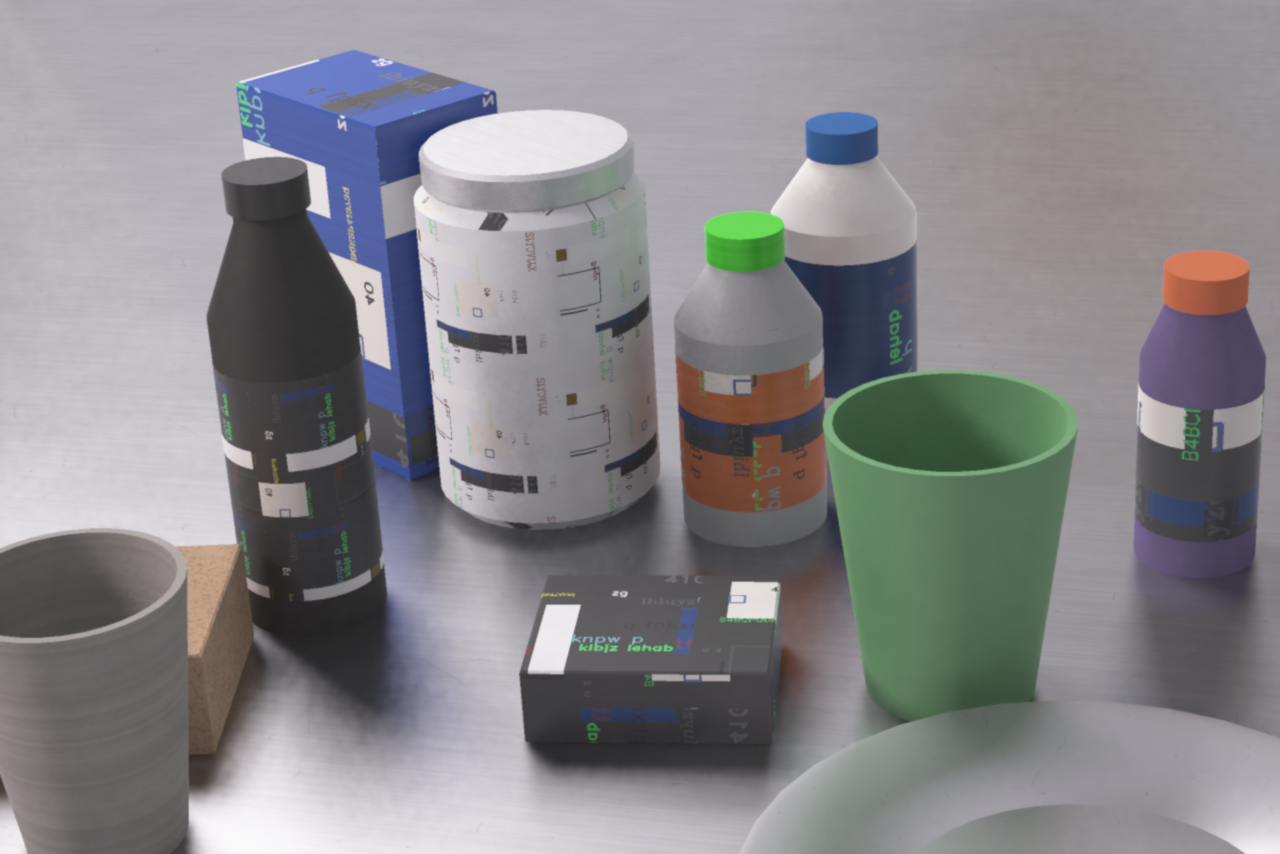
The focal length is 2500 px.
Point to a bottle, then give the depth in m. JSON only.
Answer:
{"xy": [853, 252], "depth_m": 1.024}

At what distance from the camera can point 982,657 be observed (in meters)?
0.83

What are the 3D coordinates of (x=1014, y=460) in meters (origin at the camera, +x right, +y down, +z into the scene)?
(0.128, 0.011, 0.859)

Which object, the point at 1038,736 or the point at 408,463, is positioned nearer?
the point at 1038,736

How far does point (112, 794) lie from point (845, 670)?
0.851ft

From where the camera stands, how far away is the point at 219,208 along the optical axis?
1.36 meters

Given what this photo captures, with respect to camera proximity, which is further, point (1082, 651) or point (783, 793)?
point (1082, 651)

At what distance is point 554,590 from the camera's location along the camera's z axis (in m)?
0.88

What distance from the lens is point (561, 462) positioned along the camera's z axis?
0.97 metres

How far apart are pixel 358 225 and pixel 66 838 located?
31.3 cm

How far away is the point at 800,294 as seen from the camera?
945 millimetres

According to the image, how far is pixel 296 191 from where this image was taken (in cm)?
86.7

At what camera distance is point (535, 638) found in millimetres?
853

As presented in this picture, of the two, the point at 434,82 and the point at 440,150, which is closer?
the point at 440,150

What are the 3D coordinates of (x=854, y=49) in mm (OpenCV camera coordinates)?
(135, -237, 1569)

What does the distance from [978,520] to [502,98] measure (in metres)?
0.78

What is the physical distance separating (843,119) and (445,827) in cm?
37.7

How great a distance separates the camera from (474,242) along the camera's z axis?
3.074ft
